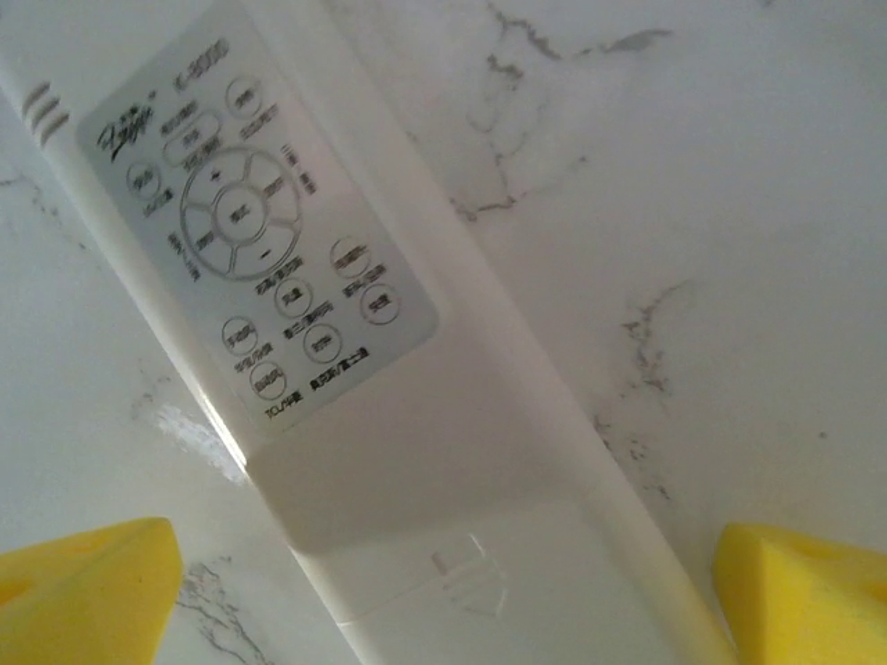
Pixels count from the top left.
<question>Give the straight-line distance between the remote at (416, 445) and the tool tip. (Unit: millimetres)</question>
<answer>22 mm</answer>
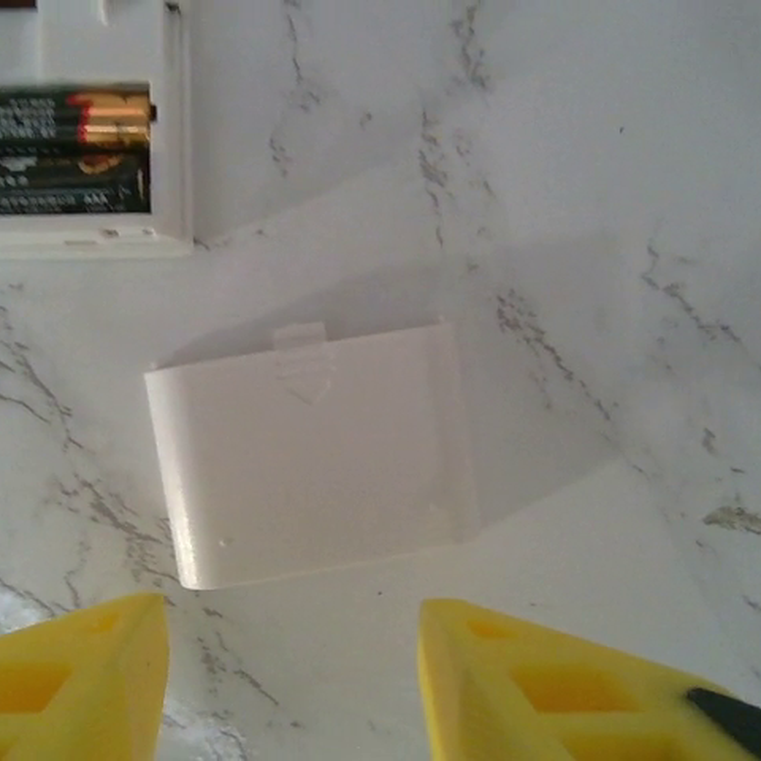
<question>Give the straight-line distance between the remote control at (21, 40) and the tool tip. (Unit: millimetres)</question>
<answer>99 mm</answer>
